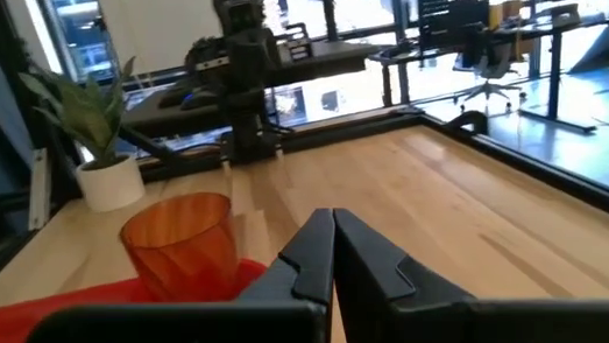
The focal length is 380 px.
camera range to the surface at 47,228: 62cm
the surface at 507,56 z-depth: 298cm
the surface at 439,51 vs the surface at 133,34 closest: the surface at 439,51
the surface at 69,197 to the surface at 507,56 straight line: 320cm
the surface at 69,197 range from camera: 71cm
